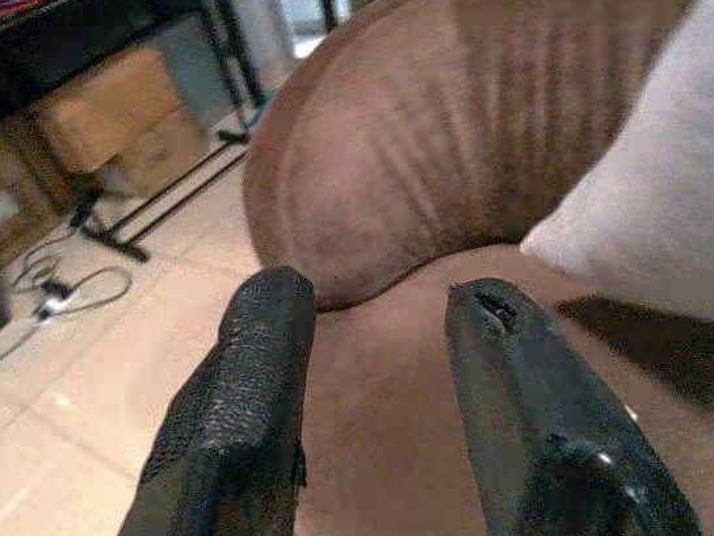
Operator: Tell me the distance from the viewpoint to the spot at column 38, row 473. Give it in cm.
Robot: 111.4 cm
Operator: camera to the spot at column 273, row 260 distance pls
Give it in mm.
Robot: 669 mm
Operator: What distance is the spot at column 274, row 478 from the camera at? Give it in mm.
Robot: 64 mm
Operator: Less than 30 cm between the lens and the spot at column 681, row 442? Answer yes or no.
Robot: no
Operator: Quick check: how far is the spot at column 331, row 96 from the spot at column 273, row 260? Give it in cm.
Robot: 21.3 cm
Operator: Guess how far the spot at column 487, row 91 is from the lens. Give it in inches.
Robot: 25.8 in
